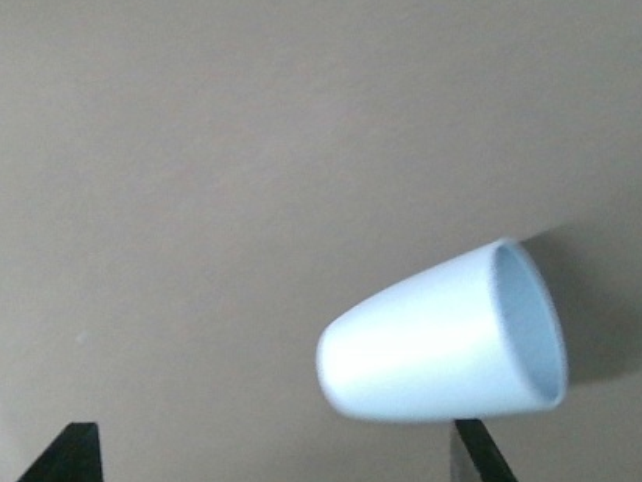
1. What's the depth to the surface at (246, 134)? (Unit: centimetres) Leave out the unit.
36.9
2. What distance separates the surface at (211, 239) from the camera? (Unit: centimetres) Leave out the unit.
39.6
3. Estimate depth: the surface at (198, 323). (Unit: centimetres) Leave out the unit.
41.4
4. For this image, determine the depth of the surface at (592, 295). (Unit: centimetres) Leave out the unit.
29.9
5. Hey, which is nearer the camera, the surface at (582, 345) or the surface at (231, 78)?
surface at (582, 345)
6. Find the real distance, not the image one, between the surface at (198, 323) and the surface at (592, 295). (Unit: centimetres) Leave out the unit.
24.8
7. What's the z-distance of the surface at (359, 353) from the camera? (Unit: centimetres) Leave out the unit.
29.2
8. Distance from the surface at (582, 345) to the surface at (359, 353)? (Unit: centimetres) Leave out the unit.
11.4
